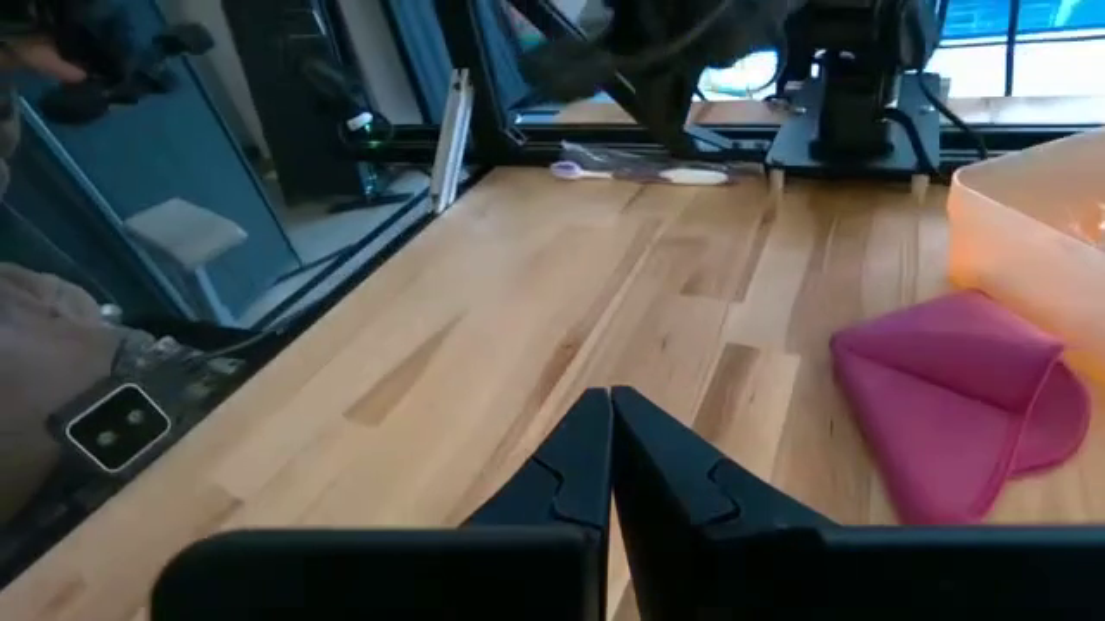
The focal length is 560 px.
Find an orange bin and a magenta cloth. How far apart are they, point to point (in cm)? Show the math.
Orange bin: at (1057, 192), depth ≈ 34.4 cm
Magenta cloth: at (964, 394), depth ≈ 27.1 cm
Gap across the image ≈ 16.0 cm
Depth gap = 34.4 − 27.1 = 7.3 cm
Distance = √(gap across the image² + depth gap²) = √(16.0² + 7.3²) = 17.6 cm
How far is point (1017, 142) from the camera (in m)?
0.450
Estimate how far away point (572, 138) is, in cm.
61.5
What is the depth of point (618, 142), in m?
0.588
